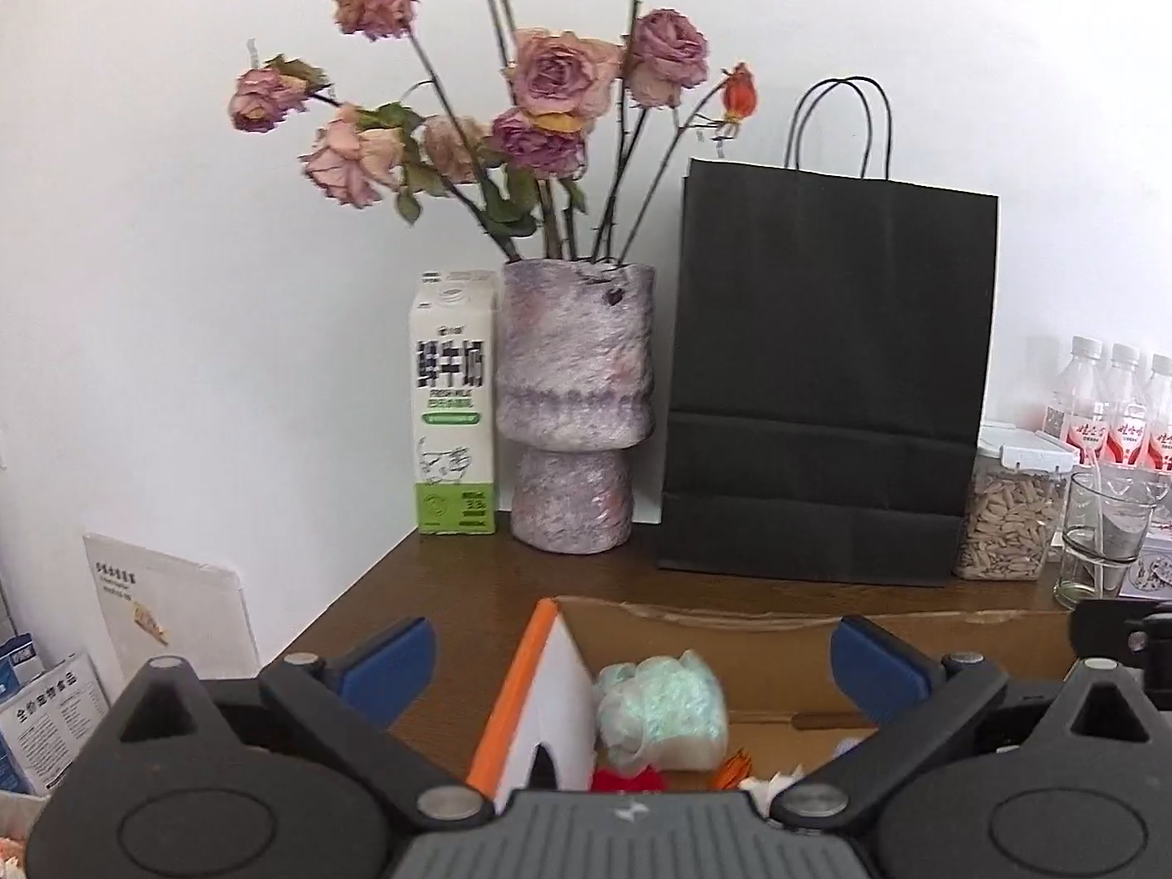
What's the camera's distance to the milk carton at (452,324), in meters? -> 0.497
Roughly how long would you say the milk carton at (452,324) is, in meters? -> 0.232
Estimate the distance that separates the white jar lid at (1021,449) and the cardboard box at (780,667). Report lengths in meters. -> 0.302
Please report the distance between the lens and the cardboard box at (780,667). Report lengths in meters. -> 0.306
